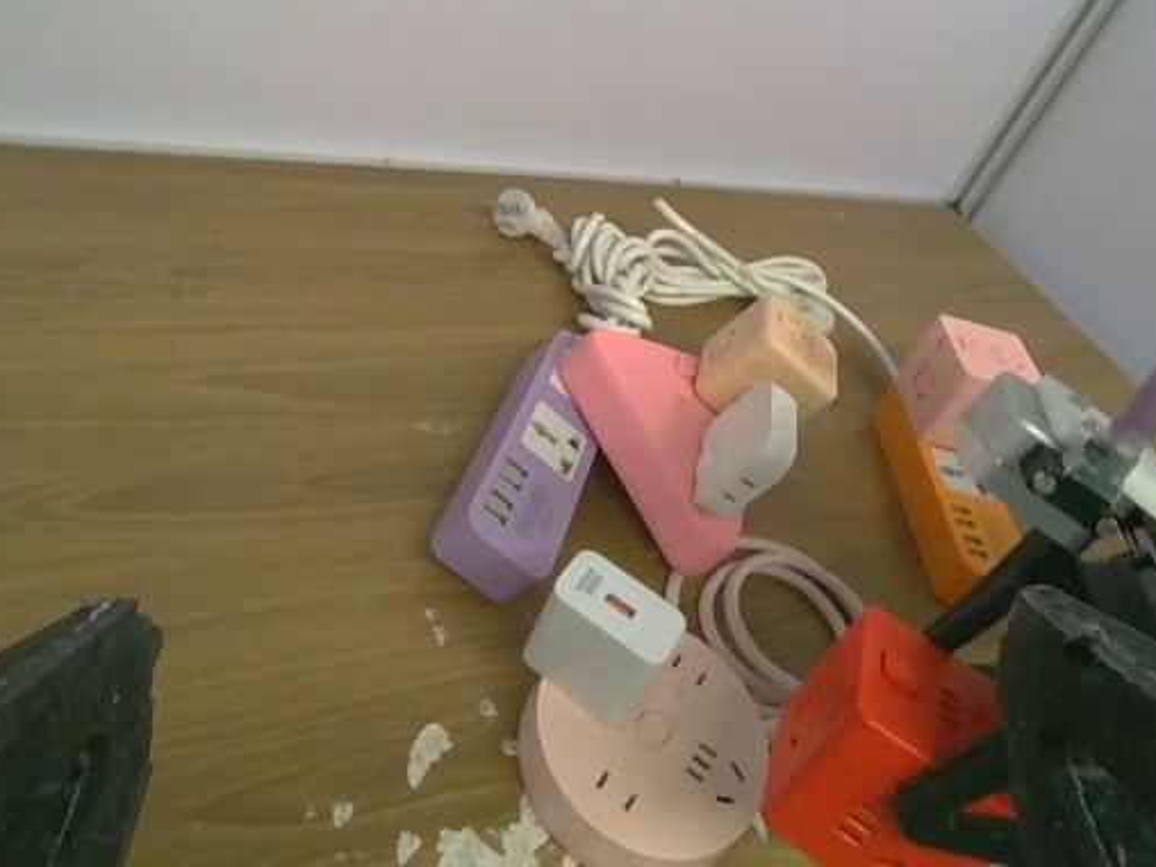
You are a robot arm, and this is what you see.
(1) Does the red adapter fail to be nearer the lens than the tan cube seen at (770, 342)?
1. yes
2. no
Solution: 2
(2) If the box drawn around the charger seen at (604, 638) is expanded until it covers the red adapter too, which vertical edge of the box stays where it was, the right or left one?
1. right
2. left
Solution: 2
(3) If the tan cube seen at (770, 342) gets picked up only if it is not closer to the camera than the red adapter, does the tan cube seen at (770, 342) get picked up?
1. no
2. yes
Solution: 2
(4) From the camera's perspective, is 'to the left of the charger' a wrong description of where the red adapter is?
1. yes
2. no
Solution: 1
